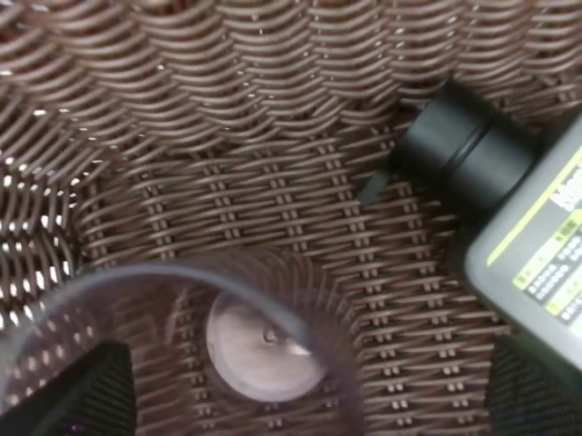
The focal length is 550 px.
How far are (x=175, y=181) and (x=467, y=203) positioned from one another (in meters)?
0.10

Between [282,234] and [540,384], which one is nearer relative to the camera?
[540,384]

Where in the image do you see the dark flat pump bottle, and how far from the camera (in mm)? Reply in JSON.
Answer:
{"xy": [531, 245], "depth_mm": 145}

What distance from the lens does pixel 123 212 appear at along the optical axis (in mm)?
200

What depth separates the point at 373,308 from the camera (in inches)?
7.73

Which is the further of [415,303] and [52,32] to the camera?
[415,303]

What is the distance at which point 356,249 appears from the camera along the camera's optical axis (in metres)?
0.20

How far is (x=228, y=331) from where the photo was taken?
0.662ft

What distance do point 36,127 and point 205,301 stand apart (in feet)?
0.26

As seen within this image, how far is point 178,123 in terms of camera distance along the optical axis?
0.18 m

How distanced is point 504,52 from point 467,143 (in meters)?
0.04

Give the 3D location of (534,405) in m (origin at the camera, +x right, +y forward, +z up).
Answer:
(0.046, 0.108, -0.036)

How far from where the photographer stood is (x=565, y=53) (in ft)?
0.59

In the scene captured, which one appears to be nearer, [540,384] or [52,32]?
[540,384]

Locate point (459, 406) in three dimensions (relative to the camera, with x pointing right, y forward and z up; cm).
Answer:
(5.8, 19.7, -6.5)

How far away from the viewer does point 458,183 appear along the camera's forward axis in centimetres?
15.4

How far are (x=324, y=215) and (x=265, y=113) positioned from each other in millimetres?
41

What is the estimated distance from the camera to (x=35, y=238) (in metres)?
0.19

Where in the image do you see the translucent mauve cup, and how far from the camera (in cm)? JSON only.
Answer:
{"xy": [264, 343], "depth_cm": 20.0}
